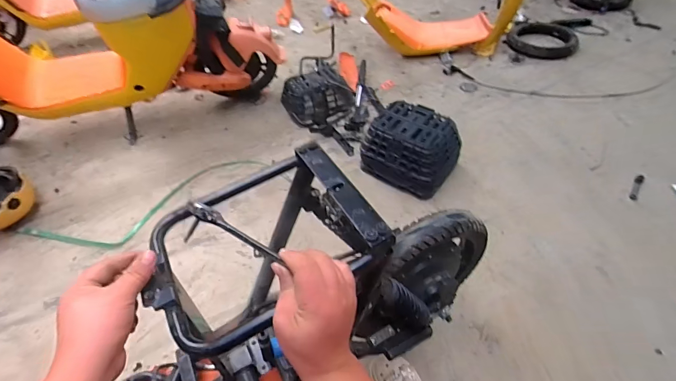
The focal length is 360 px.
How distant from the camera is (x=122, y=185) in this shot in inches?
56.26

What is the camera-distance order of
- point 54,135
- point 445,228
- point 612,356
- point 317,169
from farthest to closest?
1. point 54,135
2. point 612,356
3. point 445,228
4. point 317,169

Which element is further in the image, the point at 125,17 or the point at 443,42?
the point at 443,42

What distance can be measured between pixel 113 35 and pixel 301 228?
97.7cm

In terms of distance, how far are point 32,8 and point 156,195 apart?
1.73 meters

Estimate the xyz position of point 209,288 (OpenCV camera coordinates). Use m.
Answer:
(-0.401, 0.305, 1.129)

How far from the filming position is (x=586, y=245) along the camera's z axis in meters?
1.18

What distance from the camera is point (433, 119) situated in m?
1.27

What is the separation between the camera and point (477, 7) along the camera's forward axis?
235.3 cm

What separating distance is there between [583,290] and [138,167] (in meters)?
1.69

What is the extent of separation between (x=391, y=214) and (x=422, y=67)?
102.3 cm

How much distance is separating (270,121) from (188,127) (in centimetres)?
37.9

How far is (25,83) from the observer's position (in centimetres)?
138.8

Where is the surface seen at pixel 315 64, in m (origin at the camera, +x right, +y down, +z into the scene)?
(-0.121, -0.678, 1.945)

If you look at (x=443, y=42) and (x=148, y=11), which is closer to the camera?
(x=148, y=11)

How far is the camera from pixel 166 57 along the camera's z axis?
4.631 feet

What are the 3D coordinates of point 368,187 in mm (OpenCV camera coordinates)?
(120, -13, 1403)

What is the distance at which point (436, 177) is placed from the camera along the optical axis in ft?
4.09

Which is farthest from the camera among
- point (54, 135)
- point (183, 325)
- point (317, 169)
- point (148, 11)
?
point (54, 135)

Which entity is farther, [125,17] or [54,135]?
[54,135]

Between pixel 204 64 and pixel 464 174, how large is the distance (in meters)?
1.15

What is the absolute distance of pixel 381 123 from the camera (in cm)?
128.8

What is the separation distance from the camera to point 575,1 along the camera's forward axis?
2.24 metres
